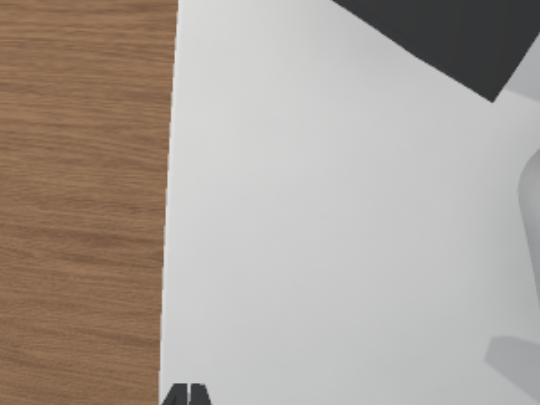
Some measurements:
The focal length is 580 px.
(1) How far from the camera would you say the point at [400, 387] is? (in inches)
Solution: approx. 11.6 in
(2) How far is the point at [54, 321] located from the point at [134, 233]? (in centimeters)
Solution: approx. 28.5 cm
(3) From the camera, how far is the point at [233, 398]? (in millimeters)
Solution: approx. 293 mm
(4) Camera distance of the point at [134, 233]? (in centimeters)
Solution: approx. 106.2 cm
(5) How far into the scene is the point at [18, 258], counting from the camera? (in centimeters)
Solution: approx. 107.5 cm
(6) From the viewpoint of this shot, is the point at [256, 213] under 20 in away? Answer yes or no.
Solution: yes
